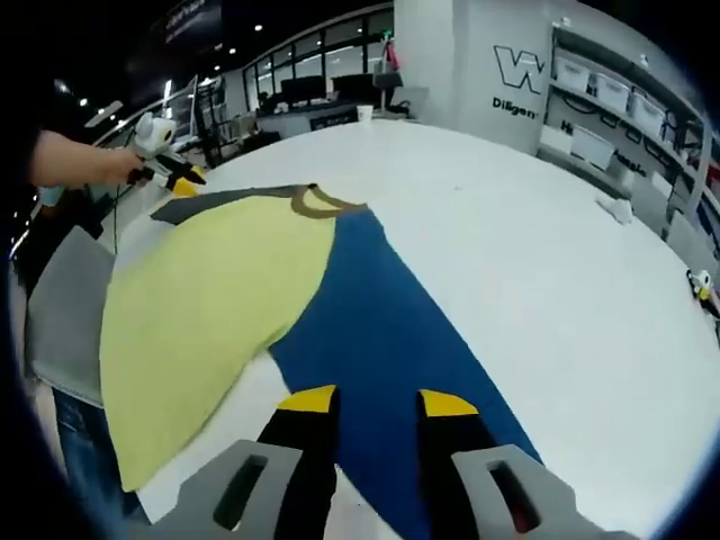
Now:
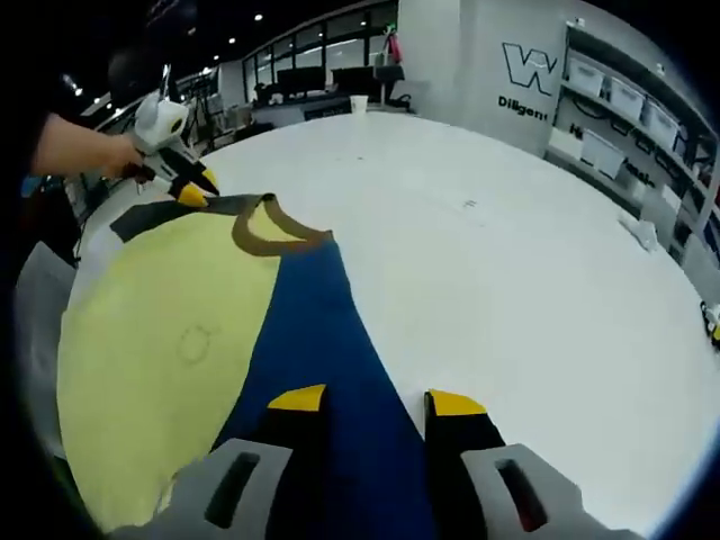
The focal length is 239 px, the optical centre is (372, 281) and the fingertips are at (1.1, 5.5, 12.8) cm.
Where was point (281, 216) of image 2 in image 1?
[326, 196]
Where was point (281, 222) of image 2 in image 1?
[327, 199]
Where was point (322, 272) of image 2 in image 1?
[366, 234]
